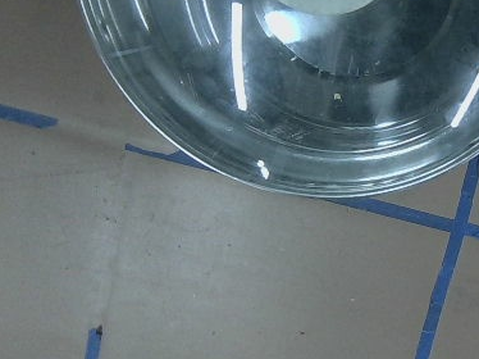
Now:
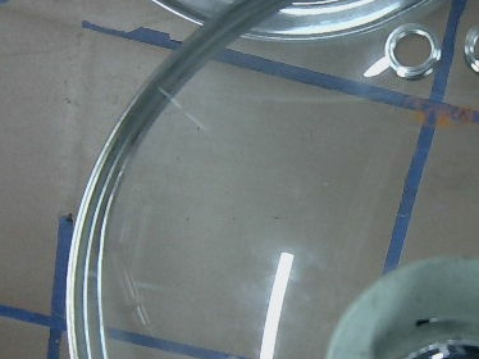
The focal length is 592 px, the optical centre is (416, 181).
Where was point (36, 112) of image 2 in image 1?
[75, 228]
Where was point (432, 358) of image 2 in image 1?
out of view
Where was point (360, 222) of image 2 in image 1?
[386, 339]
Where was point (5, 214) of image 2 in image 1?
[37, 326]
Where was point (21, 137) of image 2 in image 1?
[58, 252]
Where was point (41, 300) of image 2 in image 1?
out of view
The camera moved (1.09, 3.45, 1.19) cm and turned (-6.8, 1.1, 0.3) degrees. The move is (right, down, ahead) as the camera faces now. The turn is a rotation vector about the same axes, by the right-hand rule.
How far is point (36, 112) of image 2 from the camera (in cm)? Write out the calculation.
Same point in image 1: (75, 228)
Lens distortion: small
Without the rotation = (75, 228) rotated by (6.8, -1.1, -0.3) degrees = (61, 160)
Disparity in y = 160 - 112 = 48 px
Pixels from centre = 160 - 181 = -21 px
Depth = (focal length * move down - pixels from centre * move ahead) / disparity = (592 * 3.45 - (-21) * 1.19) / 48 = (2042.4 - (-24.99)) / 48 = 2067.39 / 48 = 43.1 cm
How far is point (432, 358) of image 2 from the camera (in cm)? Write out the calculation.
Same point in image 1: out of view, so can't triangulate
Depth ~ 13.9 cm
